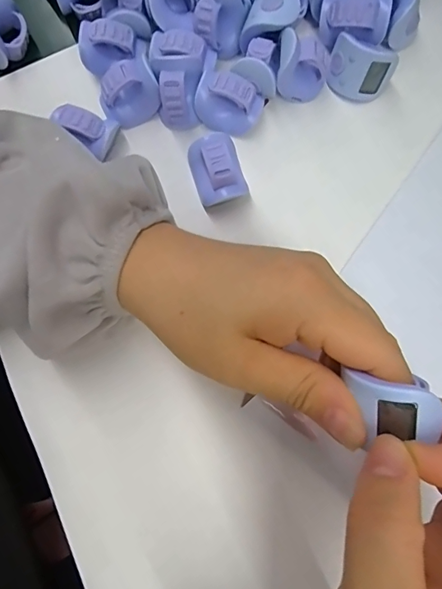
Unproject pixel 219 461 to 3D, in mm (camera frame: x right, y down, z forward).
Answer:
(-1, 94, 237)

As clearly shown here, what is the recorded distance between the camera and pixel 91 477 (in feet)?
0.805

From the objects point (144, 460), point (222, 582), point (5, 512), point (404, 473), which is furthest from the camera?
point (5, 512)

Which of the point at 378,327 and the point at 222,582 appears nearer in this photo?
the point at 378,327

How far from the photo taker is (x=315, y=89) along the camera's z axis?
26.9cm

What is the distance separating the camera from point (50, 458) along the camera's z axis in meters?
0.248

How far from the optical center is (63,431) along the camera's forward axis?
248 mm

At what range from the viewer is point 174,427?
0.807 feet

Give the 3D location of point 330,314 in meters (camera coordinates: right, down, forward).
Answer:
(0.040, 0.007, 0.153)

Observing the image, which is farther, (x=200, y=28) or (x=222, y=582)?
(x=200, y=28)

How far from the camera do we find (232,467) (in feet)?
0.772

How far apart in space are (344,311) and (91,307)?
0.109 metres

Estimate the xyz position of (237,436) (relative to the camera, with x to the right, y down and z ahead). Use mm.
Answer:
(9, 80, 237)

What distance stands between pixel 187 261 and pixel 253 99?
13.7cm

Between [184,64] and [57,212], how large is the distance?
0.132m

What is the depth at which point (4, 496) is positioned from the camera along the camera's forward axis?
0.285m

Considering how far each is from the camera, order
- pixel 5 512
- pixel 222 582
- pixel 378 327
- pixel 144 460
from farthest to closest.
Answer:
1. pixel 5 512
2. pixel 144 460
3. pixel 222 582
4. pixel 378 327

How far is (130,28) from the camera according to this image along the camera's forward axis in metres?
0.264

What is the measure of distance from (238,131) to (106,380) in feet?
0.572

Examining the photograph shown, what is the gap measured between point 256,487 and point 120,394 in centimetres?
9.3

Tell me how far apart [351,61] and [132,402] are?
0.242 metres

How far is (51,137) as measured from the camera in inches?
8.63

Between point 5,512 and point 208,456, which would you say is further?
point 5,512
